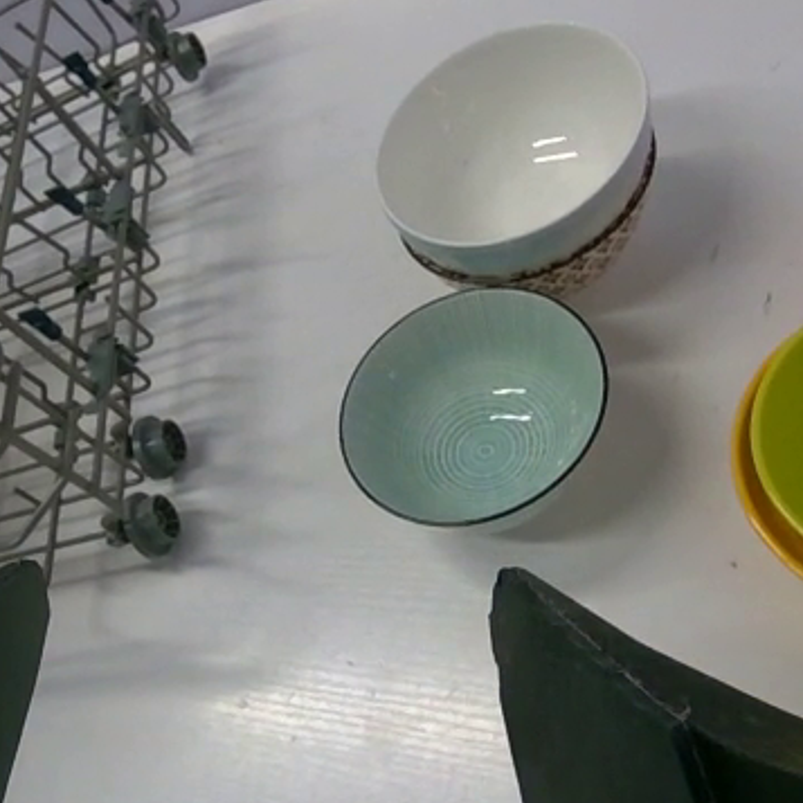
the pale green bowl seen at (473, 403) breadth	11 cm
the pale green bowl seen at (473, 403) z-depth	39 cm
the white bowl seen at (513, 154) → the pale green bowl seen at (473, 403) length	12 cm
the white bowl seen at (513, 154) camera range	40 cm
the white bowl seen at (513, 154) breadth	11 cm
